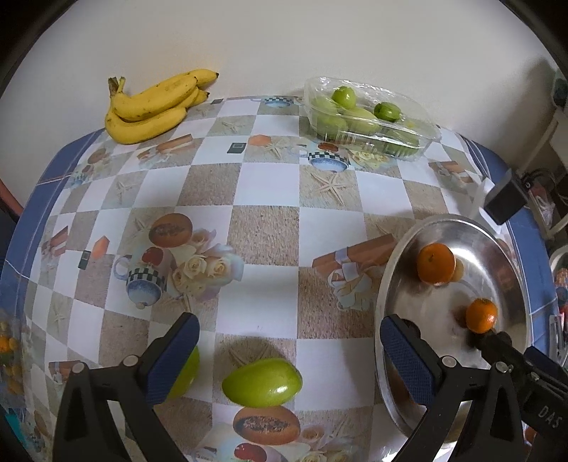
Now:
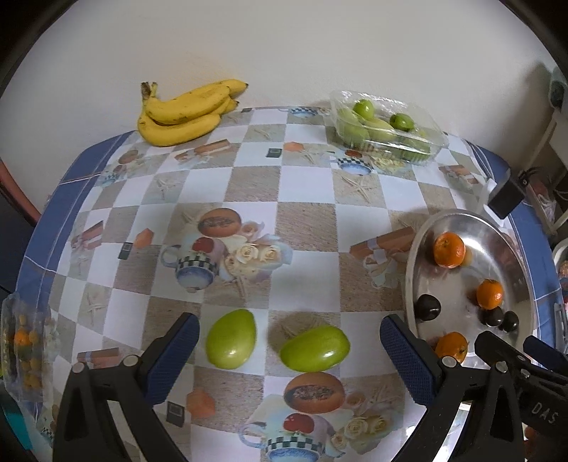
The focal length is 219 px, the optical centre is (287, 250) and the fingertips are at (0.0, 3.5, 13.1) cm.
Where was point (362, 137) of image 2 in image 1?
[339, 128]
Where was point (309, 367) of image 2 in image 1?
[255, 401]
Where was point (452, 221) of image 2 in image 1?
[441, 229]
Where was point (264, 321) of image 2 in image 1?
[211, 345]
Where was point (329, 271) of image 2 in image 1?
[286, 289]
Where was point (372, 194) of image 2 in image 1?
[347, 195]
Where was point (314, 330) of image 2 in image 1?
[262, 361]
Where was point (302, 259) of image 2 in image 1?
[256, 274]
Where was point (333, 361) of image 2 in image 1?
[283, 396]
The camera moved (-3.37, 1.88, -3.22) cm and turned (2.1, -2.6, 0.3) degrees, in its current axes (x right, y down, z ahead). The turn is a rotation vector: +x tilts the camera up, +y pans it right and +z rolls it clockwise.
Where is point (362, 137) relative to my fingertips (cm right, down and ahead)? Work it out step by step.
In image 1: (339, 128)
Lens distortion: too large to triangulate
Estimated depth ~ 27.0 cm
Right of the camera ~ 10.8 cm
Down from the camera ~ -16.2 cm
Offset = (right, down, depth) - fingertips = (10.8, -16.2, 27.0) - (0.0, 3.5, 13.1) = (10.8, -19.7, 13.9) cm
Between the fingers? no
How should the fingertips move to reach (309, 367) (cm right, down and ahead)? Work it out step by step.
In image 1: (255, 401)
Lens distortion: too large to triangulate
Estimated depth ~ 14.7 cm
Right of the camera ~ 1.6 cm
Down from the camera ~ 8.8 cm
Offset = (right, down, depth) - fingertips = (1.6, 8.8, 14.7) - (0.0, 3.5, 13.1) = (1.6, 5.3, 1.6) cm
Between the fingers? no
